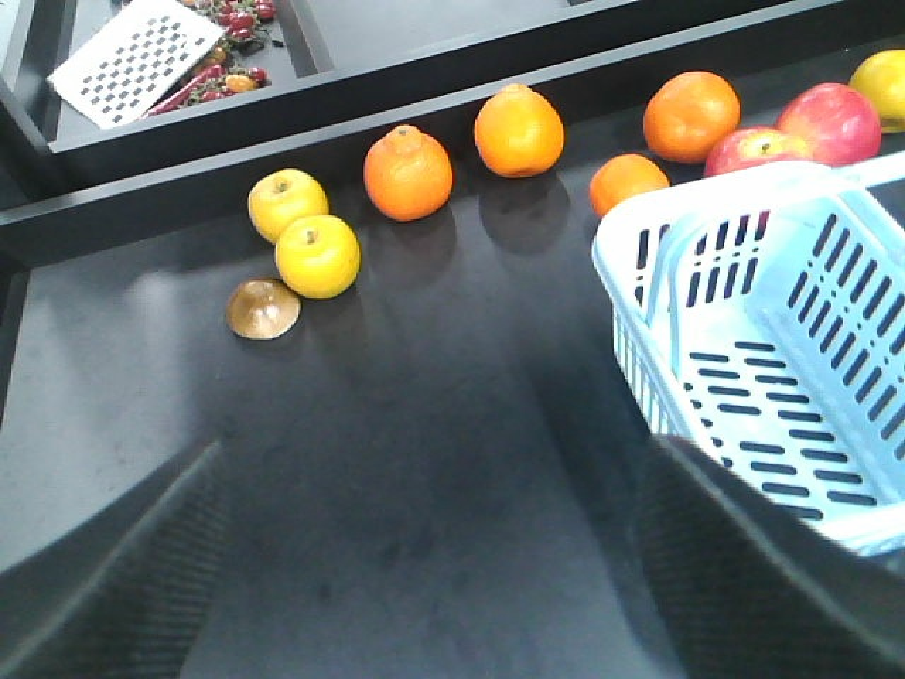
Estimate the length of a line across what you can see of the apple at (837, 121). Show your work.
Real span ≈ 6.5 cm
Edge pixels: (813, 150), (860, 95)
Span in the image = √((860 − 813)² + (150 − 95)²) = 72 px
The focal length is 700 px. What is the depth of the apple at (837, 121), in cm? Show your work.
Distance = focal length × real span ÷ span in the image = 700 × 6.5 ÷ 72 = 63.2 cm
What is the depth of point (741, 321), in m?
0.610
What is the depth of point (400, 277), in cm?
70.2
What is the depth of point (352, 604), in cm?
51.0
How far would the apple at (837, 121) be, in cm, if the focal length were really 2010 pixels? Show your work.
Distance = focal length × real span ÷ span in the image = 2010 × 6.5 ÷ 72 = 181.5 cm
